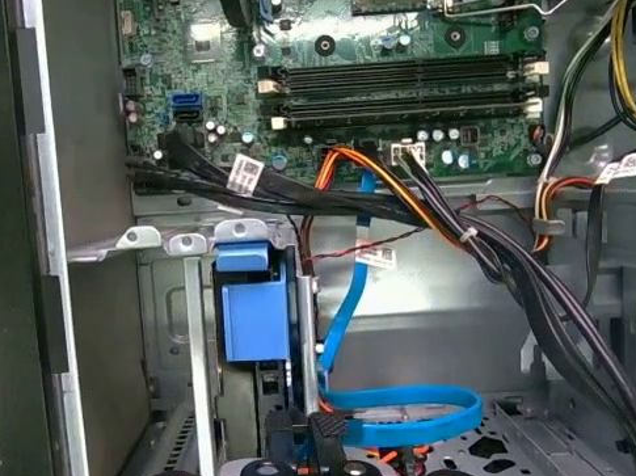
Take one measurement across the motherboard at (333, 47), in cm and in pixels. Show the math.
Actual size ≈ 24.5 cm
Edge pixels: (121, 47), (542, 47)
Size in the image = 542 − 121 = 421 px
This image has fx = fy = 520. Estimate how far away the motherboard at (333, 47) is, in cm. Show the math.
Distance from the camera = focal length × actual size / size in the image = 520 × 24.5 / 421 = 30.3 cm
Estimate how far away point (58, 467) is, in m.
0.167
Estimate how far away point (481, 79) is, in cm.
29.4
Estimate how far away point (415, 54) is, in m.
0.300
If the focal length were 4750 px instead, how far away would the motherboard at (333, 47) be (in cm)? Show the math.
Distance from the camera = focal length × actual size / size in the image = 4750 × 24.5 / 421 = 276.4 cm
